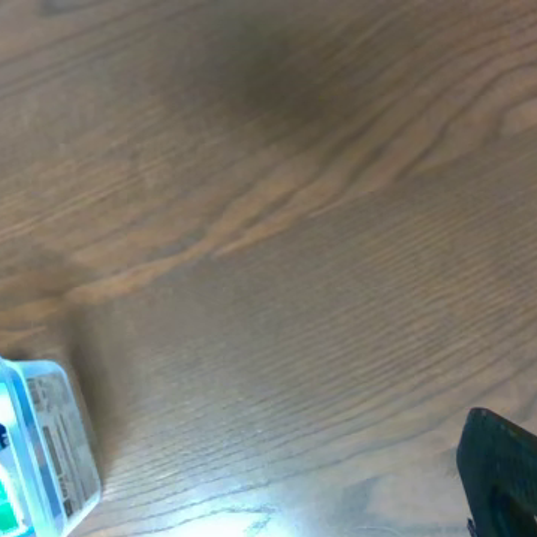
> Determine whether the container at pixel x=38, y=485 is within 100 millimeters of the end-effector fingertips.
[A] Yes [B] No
[B] No
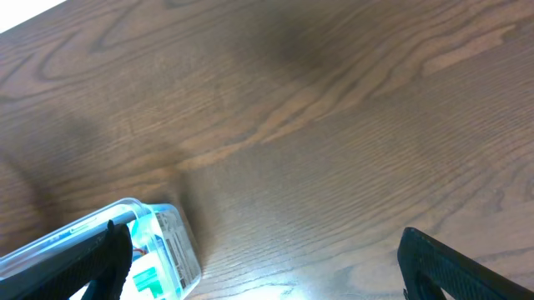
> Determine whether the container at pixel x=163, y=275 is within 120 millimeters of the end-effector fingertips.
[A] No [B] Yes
[A] No
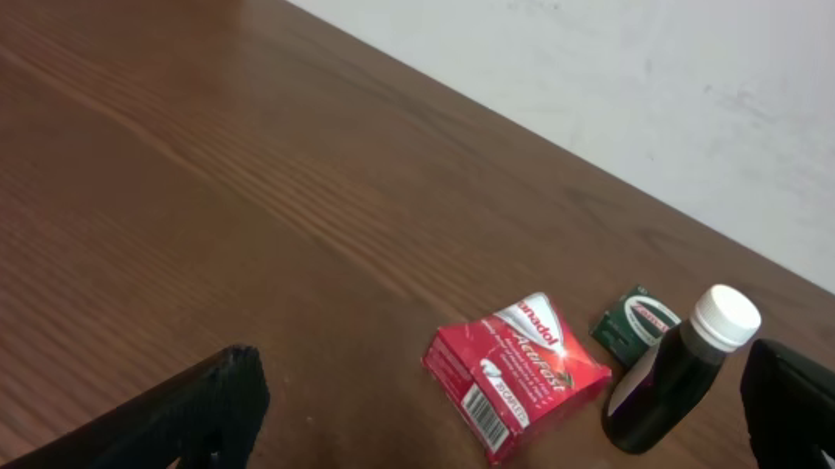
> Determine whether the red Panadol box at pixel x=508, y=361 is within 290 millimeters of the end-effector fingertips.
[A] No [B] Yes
[B] Yes
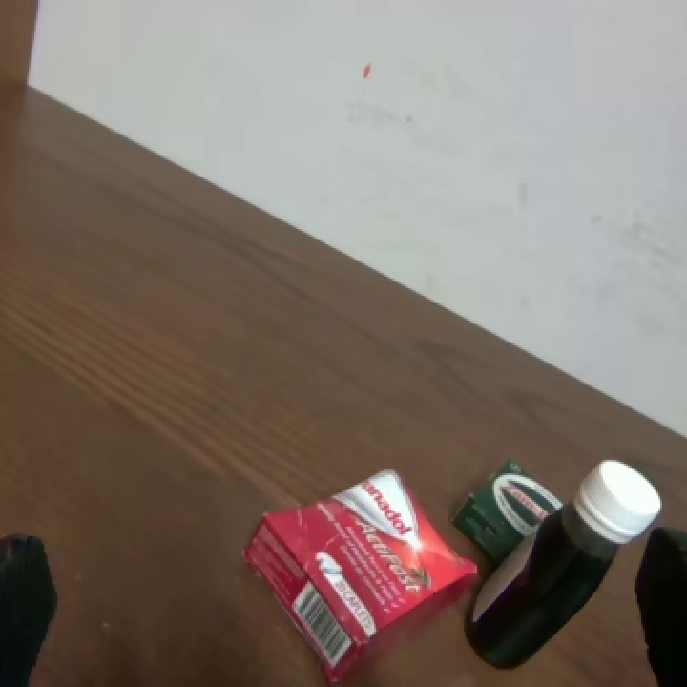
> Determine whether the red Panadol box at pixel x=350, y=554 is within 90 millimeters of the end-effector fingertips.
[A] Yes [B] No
[B] No
